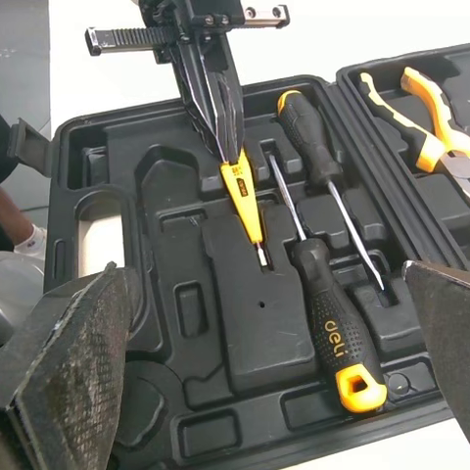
Prompt: Camera distance of the handle at (343, 343) (inches)?
Response: The handle at (343, 343) sits about 6.6 in away.

Prompt: Teleop here, how wide is the handle at (343, 343) so I can set the jaws (inches)?
Response: Probably around 0.9 in.

Prompt: Along whichever side is longest, how long is the handle at (343, 343) (inches)?
Response: Best guess, 3.4 in.

